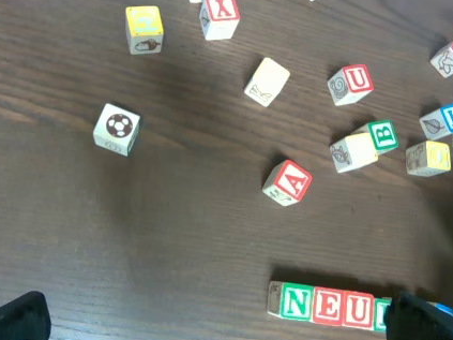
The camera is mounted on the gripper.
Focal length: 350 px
estimated width of the J-marked block at (x=116, y=131) = 3.3 centimeters
